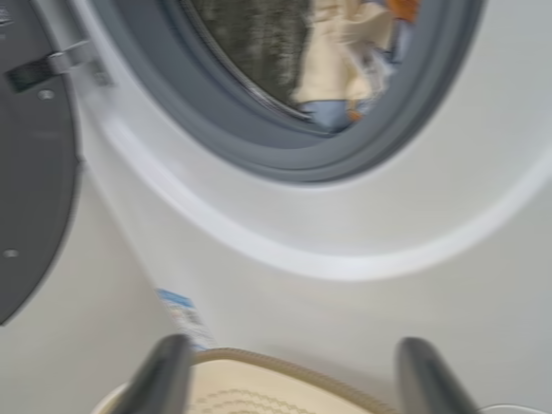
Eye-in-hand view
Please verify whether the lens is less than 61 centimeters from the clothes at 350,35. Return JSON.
{"estimate": true}
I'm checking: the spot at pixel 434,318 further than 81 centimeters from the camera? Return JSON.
{"estimate": false}
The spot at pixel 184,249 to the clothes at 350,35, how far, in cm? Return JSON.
{"estimate_cm": 27.1}
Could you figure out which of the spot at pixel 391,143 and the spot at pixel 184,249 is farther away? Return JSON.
{"estimate": "spot at pixel 184,249"}
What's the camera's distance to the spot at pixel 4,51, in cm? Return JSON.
{"estimate_cm": 43.6}
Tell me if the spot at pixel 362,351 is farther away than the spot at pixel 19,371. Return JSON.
{"estimate": false}
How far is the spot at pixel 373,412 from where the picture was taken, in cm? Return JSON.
{"estimate_cm": 38.0}
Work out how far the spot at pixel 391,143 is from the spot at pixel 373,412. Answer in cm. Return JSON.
{"estimate_cm": 20.5}
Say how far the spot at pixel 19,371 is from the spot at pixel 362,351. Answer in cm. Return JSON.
{"estimate_cm": 61.2}
